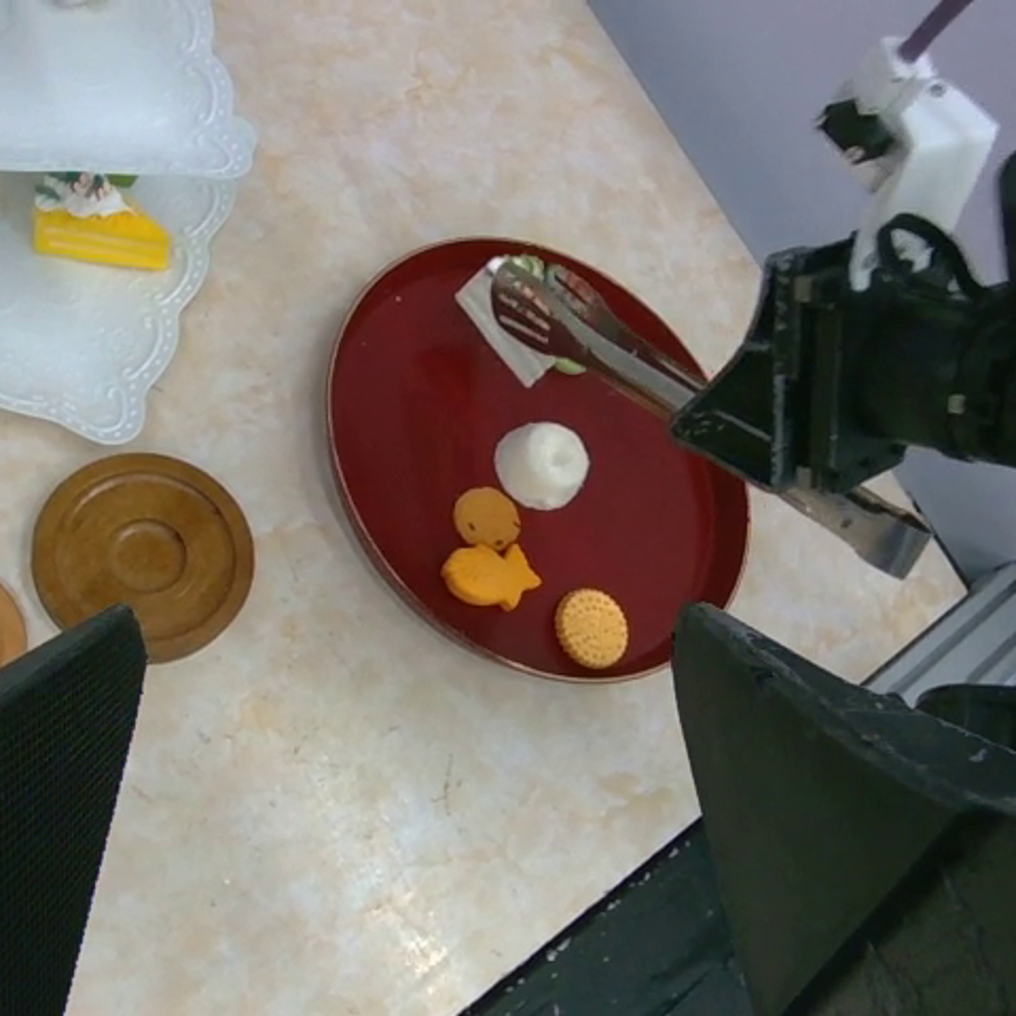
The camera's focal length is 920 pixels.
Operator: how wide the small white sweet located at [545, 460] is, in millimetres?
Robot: 56 millimetres
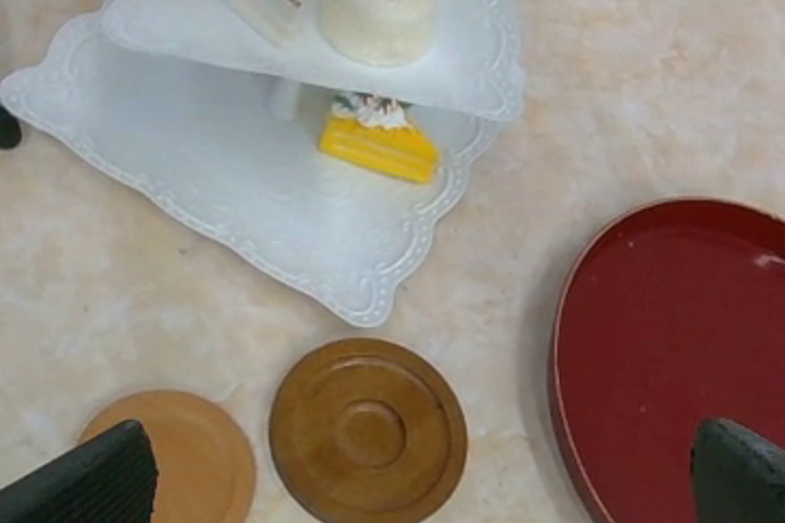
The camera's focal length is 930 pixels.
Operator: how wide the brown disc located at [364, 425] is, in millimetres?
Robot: 109 millimetres
